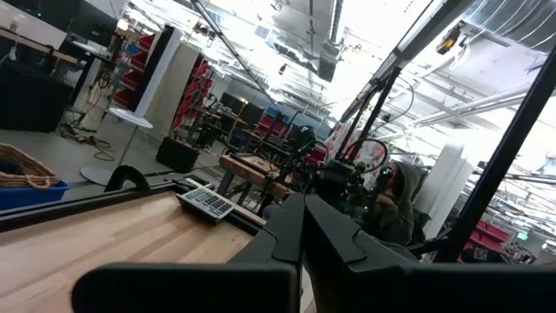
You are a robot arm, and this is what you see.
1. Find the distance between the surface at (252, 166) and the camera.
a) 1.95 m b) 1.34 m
a
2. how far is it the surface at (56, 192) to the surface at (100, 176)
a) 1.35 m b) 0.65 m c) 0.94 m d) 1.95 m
c
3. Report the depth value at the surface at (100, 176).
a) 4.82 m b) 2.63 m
b
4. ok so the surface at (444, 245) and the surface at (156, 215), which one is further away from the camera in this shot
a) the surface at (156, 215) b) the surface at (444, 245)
b
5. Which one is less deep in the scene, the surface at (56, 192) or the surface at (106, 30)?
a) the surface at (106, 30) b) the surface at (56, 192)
b
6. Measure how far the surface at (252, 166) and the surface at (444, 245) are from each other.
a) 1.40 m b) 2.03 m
a
